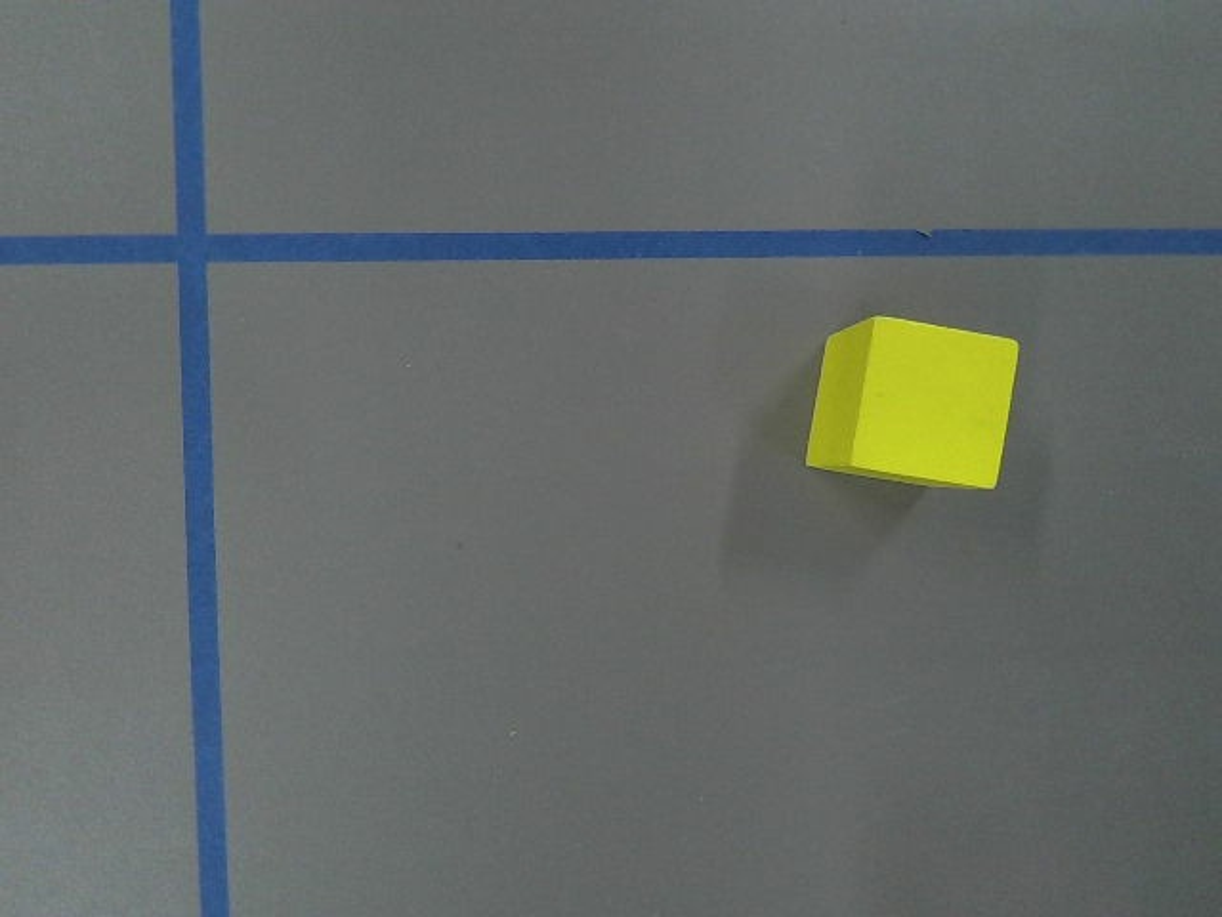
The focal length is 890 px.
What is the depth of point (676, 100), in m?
0.326
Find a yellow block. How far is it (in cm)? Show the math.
Location: (913, 392)
Edges: (820, 387), (1006, 418)
Apparent span = √((1006 − 820)² + (418 − 387)²) = 189 px
True span ≈ 6.4 cm
Distance from the camera = focal length × true span ÷ apparent span = 890 × 6.4 ÷ 189 = 30.1 cm
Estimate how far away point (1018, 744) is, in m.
0.341
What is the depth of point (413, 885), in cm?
32.6
